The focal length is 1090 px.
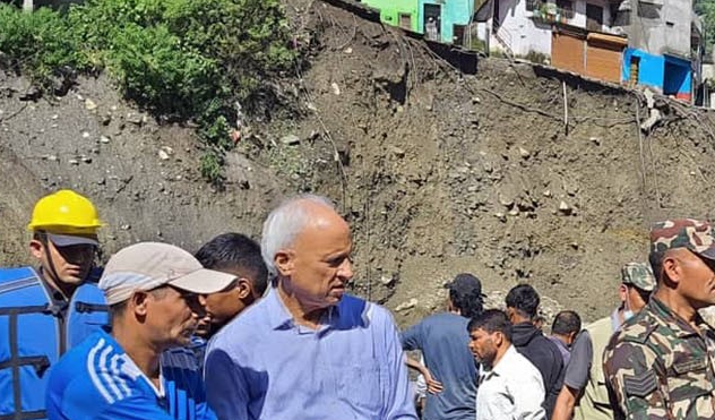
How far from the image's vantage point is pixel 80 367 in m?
3.02

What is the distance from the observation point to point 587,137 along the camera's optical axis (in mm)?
29664

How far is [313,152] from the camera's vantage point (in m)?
24.9

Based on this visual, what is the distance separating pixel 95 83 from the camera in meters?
22.9

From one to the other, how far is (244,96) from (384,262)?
483 cm

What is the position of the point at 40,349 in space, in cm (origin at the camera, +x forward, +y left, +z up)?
(431, 123, -55)

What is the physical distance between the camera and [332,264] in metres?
3.28

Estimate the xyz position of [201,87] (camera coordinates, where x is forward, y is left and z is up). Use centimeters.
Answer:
(2359, 328, 257)

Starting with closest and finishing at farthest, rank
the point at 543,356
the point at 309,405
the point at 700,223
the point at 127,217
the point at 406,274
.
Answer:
the point at 309,405 < the point at 700,223 < the point at 543,356 < the point at 127,217 < the point at 406,274

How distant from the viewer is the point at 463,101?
28216mm

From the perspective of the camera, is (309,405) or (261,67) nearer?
(309,405)

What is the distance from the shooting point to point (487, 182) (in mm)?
27480

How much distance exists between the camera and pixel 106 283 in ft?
10.5

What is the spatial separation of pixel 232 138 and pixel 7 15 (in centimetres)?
508

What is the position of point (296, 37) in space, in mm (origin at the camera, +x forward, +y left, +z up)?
(25634, 1378, 3957)

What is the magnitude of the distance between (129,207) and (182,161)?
70.9 inches

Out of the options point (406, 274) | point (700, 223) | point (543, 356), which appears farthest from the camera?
point (406, 274)

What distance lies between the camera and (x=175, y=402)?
3.30 meters

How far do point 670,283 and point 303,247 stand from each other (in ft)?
4.61

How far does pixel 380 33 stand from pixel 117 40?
693 cm

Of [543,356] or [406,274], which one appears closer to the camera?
[543,356]

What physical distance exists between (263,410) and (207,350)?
27cm

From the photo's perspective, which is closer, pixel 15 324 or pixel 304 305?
pixel 304 305
